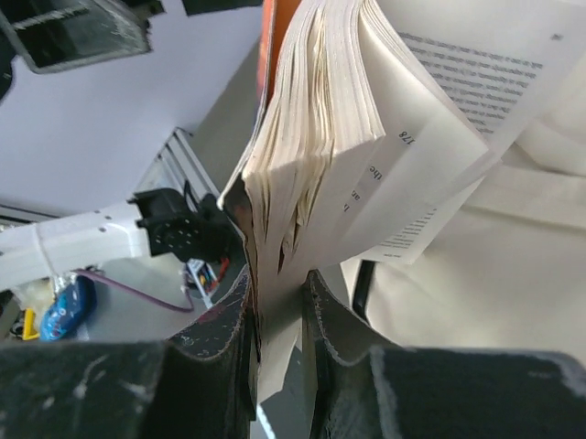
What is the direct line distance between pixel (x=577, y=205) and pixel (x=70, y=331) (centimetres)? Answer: My estimate is 91.8 cm.
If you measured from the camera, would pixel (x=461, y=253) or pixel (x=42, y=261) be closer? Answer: Pixel (x=461, y=253) is in front.
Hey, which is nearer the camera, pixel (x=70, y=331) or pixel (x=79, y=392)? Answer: The closer one is pixel (x=79, y=392).
